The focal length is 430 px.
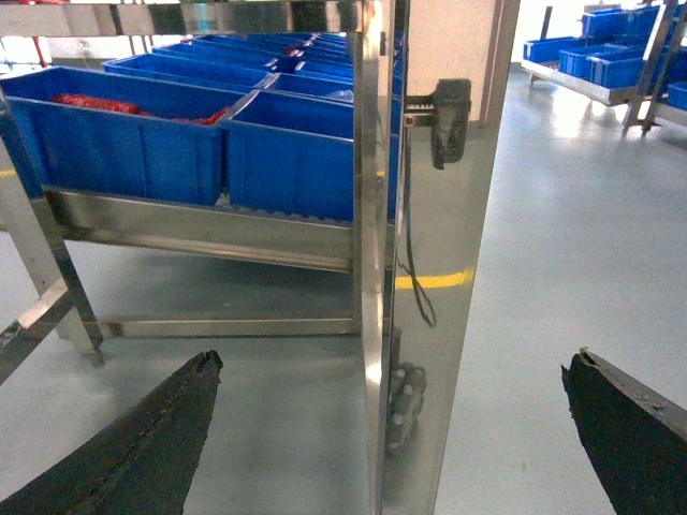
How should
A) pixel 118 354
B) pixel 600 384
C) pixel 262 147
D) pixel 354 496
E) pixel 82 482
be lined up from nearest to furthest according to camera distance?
pixel 82 482 < pixel 600 384 < pixel 354 496 < pixel 262 147 < pixel 118 354

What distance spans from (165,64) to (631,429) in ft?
5.324

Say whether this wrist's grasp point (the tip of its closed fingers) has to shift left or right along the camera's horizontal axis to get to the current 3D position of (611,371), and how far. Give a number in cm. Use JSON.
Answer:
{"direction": "right", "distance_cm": 4.4}

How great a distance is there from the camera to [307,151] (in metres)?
0.835

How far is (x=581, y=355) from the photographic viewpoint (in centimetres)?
9.2

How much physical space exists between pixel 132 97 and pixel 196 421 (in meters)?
1.209

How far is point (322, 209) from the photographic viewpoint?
91.0 centimetres

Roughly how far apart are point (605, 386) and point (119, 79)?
1.259 m

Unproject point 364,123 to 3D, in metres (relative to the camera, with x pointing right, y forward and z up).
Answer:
(0.021, 0.665, 0.222)

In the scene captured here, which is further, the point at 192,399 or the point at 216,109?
the point at 216,109

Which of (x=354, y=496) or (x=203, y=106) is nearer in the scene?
(x=354, y=496)

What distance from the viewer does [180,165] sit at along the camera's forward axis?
0.841m

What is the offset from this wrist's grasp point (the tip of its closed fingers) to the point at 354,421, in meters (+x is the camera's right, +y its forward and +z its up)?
(-0.002, 0.691, -0.261)

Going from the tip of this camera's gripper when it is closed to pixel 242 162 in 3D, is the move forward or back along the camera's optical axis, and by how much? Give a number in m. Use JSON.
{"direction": "forward", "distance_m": 0.740}

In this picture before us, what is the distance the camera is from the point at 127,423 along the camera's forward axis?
77mm

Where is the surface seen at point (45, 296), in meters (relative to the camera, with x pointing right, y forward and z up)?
(-0.551, 0.775, -0.053)

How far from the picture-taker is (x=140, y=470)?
0.074 metres

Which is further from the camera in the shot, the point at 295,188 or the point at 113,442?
the point at 295,188

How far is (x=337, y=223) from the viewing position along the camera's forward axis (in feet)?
2.886

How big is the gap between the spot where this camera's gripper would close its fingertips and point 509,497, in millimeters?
699

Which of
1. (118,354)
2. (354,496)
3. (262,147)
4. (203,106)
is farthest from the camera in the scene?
(203,106)

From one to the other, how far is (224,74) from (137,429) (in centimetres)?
153.6

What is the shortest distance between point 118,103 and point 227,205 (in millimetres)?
451

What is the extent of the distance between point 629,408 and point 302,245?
81.5cm

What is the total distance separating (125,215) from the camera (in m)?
0.838

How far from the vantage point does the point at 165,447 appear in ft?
0.266

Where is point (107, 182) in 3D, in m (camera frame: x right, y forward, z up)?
(-0.486, 0.860, 0.169)
